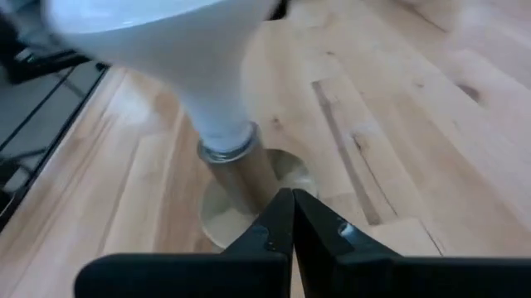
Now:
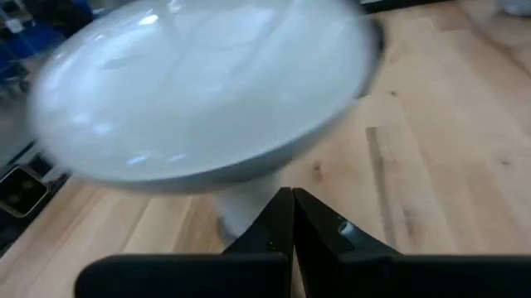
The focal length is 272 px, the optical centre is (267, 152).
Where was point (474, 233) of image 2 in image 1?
[405, 138]
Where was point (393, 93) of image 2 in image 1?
[330, 53]
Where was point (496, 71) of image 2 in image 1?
[406, 23]
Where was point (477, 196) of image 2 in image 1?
[404, 112]
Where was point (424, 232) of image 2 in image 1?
[369, 146]
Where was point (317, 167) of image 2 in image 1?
[276, 120]
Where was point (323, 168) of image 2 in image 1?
[281, 120]
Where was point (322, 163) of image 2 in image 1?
[279, 117]
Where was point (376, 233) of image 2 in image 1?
[333, 155]
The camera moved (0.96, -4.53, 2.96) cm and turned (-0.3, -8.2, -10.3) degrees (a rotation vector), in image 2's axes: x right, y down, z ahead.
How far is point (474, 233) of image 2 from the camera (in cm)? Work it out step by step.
Same point in image 1: (405, 138)
Lens distortion: small
With the camera's turn undone = (405, 138) rotated by (0.3, 8.2, 10.3) degrees = (458, 166)
Shift in y = 166 - 233 = -67 px
Pixels from centre = 166 - 152 = 14 px
Depth = (focal length * move down - pixels from centre * move ahead) / shift = (272 * (-4.53) - 14 * 2.96) / (-67) = (-1232.16 - 41.44) / (-67) = -1273.6 / (-67) = 19.0 cm
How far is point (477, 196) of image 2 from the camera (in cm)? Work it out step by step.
Same point in image 1: (404, 112)
Lens distortion: small
With the camera's turn undone = (404, 112) rotated by (0.3, 8.2, 10.3) degrees = (463, 138)
Shift in y = 138 - 196 = -58 px
Pixels from centre = 138 - 152 = -14 px
Depth = (focal length * move down - pixels from centre * move ahead) / shift = (272 * (-4.53) - (-14) * 2.96) / (-58) = (-1232.16 - (-41.44)) / (-58) = -1190.72 / (-58) = 20.5 cm
